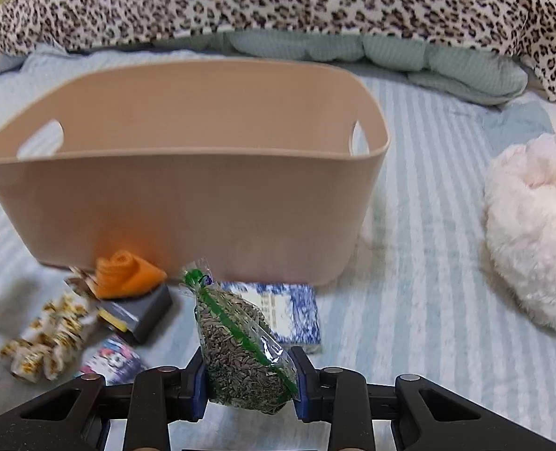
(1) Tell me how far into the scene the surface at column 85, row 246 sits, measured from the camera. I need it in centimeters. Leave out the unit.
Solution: 22.3
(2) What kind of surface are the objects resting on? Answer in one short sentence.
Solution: They are resting on a pale blue and white striped fabric.
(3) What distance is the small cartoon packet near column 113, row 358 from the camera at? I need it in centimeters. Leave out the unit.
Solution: 17.8
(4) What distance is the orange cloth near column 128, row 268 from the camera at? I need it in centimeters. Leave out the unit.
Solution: 20.0
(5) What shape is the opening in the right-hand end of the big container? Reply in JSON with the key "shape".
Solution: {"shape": "oval"}
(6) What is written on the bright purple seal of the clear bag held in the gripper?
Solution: The seal is green, not purple.
